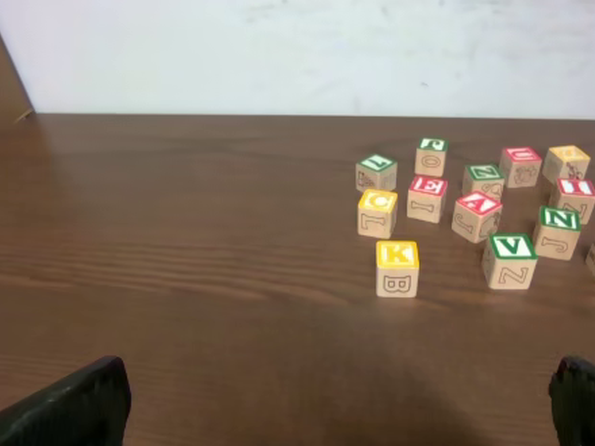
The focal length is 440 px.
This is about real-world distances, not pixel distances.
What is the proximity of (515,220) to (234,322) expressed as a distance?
10.38 inches

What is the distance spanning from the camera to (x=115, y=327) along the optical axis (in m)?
0.327

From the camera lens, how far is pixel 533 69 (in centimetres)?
52.7

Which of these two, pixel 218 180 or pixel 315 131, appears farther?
pixel 315 131

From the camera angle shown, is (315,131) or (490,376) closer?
(490,376)

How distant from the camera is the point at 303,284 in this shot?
34.5cm

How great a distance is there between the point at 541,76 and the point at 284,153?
1.111 feet

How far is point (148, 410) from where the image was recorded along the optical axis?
0.270 meters

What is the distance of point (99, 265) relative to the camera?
0.387 m

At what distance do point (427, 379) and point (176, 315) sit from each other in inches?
7.24

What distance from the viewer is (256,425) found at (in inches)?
10.02

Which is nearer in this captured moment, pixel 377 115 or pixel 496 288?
pixel 496 288

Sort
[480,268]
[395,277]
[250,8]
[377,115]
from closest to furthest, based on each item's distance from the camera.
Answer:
1. [395,277]
2. [480,268]
3. [250,8]
4. [377,115]

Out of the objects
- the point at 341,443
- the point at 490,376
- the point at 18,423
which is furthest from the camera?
the point at 490,376

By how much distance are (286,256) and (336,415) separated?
151 mm

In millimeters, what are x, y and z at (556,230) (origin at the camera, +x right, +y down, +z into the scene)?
(202, 6, 326)

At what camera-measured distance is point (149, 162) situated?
0.540m

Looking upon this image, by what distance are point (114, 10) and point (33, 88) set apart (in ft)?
0.649

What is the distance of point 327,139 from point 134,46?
30.0 cm

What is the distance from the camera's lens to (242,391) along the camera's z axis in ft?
0.898

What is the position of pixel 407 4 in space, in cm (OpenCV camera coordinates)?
(13.2, -26.2, 51.7)

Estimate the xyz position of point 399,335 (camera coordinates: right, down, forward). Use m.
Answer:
(0.070, 0.077, 0.295)

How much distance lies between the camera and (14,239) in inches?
16.92
